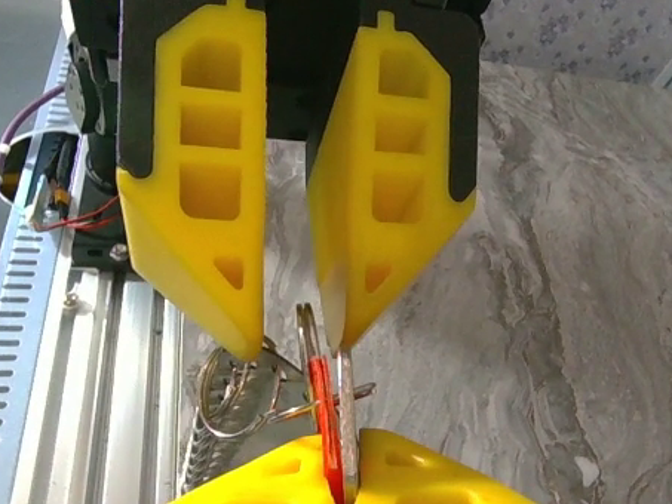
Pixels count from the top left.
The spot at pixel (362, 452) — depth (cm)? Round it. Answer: 8
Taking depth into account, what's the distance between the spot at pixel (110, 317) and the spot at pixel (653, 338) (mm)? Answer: 461
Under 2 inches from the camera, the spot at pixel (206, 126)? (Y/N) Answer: N
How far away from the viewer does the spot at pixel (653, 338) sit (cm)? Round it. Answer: 52
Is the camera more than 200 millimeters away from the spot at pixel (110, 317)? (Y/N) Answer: Y
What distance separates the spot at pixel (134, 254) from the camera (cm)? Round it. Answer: 11
